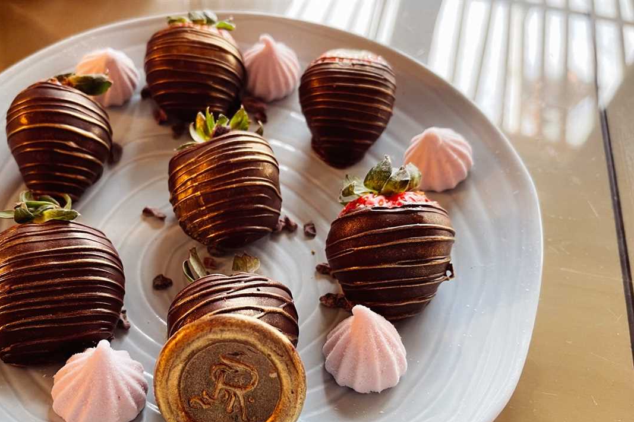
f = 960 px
How far back from the lens is the gold chocolate medallion?
A. 26 cm
B. 47 cm
C. 85 cm
A.
Give the 3D distance separating the gold chocolate medallion at (229,384) and the chocolate covered strawberry at (47,284).
A. 9 cm
B. 6 cm
B.
